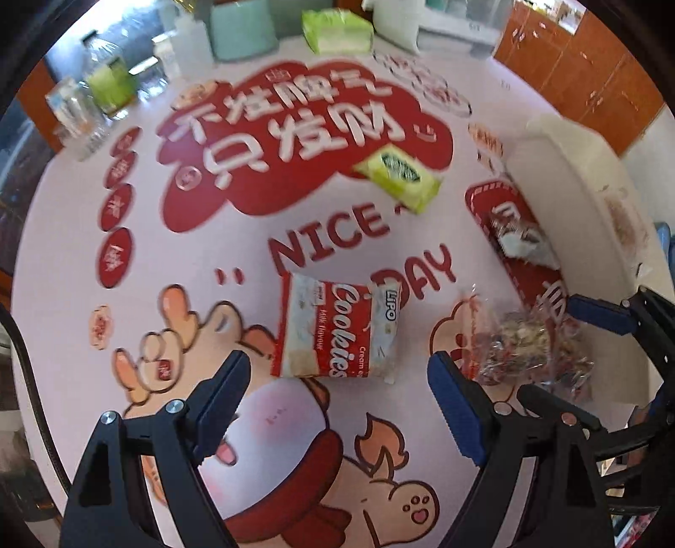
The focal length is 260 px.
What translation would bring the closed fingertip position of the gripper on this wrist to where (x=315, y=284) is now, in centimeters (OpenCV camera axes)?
(-1.3, -3.6, 3.5)

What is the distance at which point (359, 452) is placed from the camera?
0.15 meters

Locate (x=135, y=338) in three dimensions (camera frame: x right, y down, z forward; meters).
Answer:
(-0.163, 0.043, 0.162)

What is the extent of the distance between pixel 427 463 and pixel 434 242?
0.17m

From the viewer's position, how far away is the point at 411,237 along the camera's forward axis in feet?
0.65

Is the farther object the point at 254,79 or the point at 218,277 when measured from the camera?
the point at 254,79

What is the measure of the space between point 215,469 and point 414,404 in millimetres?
151

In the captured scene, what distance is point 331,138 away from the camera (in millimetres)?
228

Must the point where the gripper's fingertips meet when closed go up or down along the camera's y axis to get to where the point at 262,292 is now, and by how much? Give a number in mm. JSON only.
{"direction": "up", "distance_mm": 30}

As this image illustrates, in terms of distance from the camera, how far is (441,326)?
17.7cm

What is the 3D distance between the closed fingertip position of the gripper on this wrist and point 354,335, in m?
0.03

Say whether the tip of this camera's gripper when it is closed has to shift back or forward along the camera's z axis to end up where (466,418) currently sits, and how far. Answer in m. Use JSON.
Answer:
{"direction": "back", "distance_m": 0.059}

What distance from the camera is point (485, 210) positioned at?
0.694 feet

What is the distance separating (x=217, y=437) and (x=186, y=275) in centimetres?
14.6

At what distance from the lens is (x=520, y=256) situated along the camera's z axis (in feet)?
0.59

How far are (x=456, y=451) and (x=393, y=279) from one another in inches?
5.53

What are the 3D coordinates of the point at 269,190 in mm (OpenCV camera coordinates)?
(-56, -81, 205)

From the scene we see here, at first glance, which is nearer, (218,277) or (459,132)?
(218,277)

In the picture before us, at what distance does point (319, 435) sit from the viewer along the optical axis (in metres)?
0.15

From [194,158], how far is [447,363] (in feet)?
0.92

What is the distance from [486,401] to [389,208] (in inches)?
6.61

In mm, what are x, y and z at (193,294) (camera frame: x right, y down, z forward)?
(-107, 6, 175)

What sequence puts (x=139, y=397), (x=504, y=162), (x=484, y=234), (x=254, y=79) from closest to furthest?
(x=139, y=397) < (x=484, y=234) < (x=504, y=162) < (x=254, y=79)

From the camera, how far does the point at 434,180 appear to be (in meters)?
0.20

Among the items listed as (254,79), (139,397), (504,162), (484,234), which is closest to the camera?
(139,397)

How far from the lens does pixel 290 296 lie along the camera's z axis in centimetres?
16.8

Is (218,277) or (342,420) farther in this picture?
(218,277)
